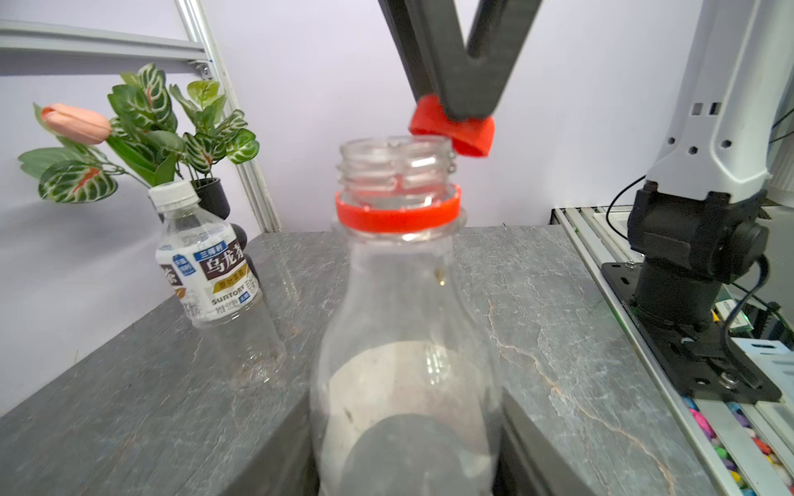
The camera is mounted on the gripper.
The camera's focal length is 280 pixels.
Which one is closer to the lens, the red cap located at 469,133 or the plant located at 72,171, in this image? the red cap
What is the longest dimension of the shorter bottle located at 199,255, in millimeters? It comes to about 212 mm.
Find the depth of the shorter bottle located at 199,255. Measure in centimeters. 23.5 cm or so.
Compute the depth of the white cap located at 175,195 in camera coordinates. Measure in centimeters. That's 22.9 cm.
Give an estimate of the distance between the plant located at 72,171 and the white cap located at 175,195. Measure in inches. About 9.8 in, straight-line.
